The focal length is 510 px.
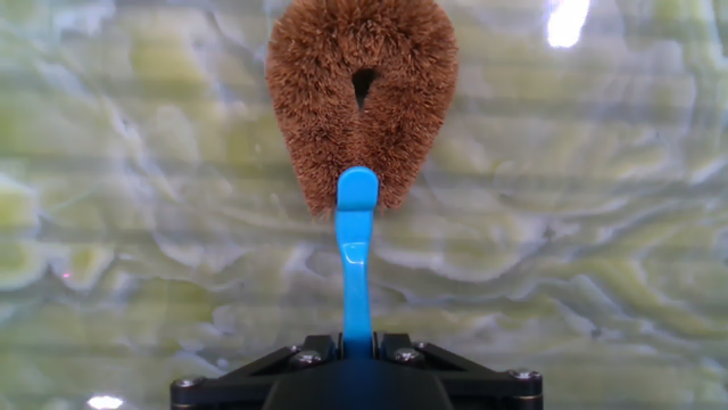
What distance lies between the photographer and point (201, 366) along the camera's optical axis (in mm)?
318

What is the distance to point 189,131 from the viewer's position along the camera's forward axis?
0.252 m

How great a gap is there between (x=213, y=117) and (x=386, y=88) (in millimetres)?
101

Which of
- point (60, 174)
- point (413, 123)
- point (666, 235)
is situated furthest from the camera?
point (666, 235)

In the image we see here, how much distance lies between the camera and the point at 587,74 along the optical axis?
24.7 centimetres

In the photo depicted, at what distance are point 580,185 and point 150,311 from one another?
25.0cm

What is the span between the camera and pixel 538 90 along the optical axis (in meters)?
0.250

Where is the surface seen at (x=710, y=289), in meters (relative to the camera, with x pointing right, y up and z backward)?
(0.204, -0.053, -0.307)

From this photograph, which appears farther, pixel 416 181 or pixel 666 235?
pixel 666 235

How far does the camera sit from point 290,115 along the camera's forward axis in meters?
0.192

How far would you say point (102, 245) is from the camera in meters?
0.278

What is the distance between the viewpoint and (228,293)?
0.967 feet

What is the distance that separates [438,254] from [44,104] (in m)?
0.211

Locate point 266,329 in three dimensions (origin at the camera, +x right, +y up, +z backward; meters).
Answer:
(-0.060, -0.077, -0.307)

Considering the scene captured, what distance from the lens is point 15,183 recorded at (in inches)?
10.25

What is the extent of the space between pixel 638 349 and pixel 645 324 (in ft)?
0.065

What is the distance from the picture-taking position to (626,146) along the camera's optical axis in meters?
0.264

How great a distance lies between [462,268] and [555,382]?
0.112 meters

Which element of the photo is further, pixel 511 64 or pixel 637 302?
pixel 637 302

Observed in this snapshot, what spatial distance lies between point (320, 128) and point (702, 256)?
9.49 inches

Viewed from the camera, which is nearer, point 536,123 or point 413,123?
point 413,123

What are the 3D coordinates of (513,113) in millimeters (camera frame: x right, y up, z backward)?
(72, 43, -254)

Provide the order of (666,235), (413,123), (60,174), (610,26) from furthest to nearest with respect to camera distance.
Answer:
(666,235) > (60,174) > (610,26) > (413,123)
